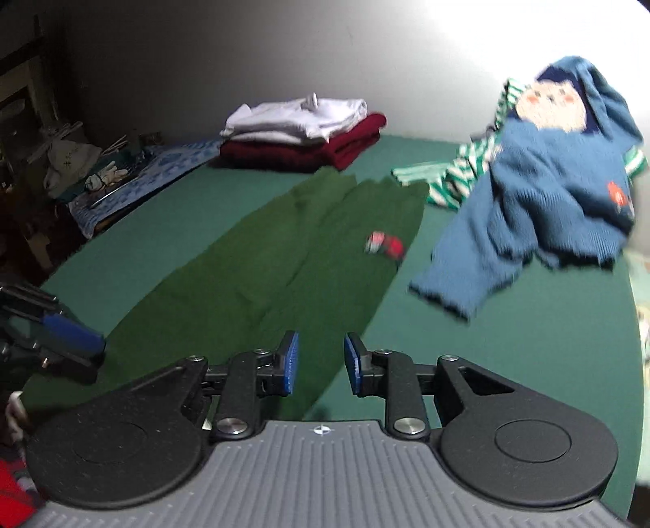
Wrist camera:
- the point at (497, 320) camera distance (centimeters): 22
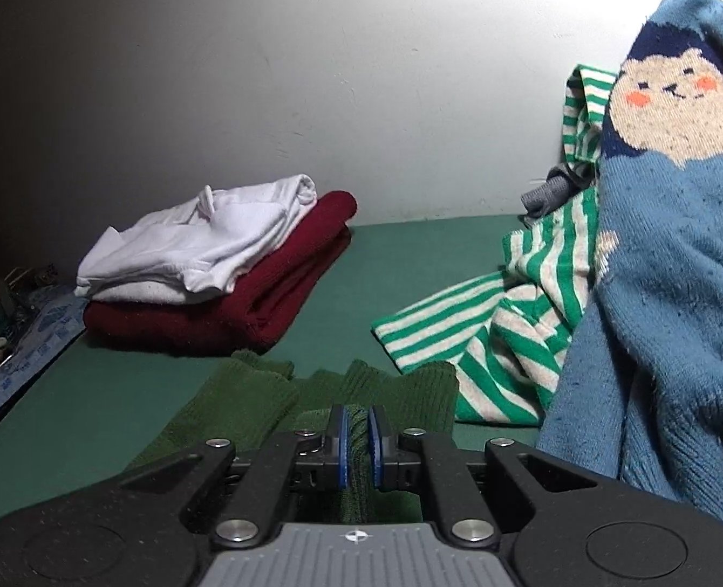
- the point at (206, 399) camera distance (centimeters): 23
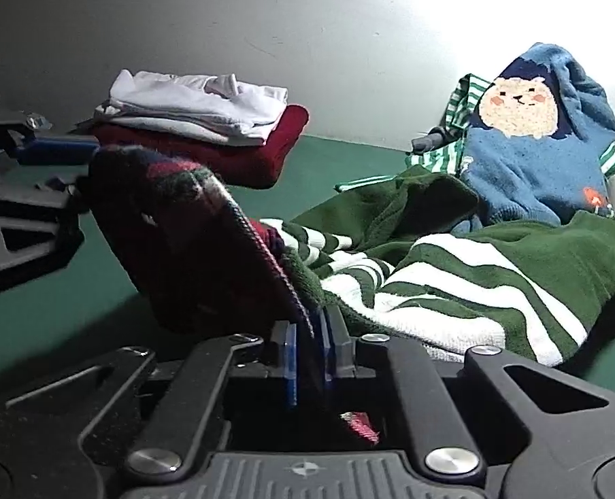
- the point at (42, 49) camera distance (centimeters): 80
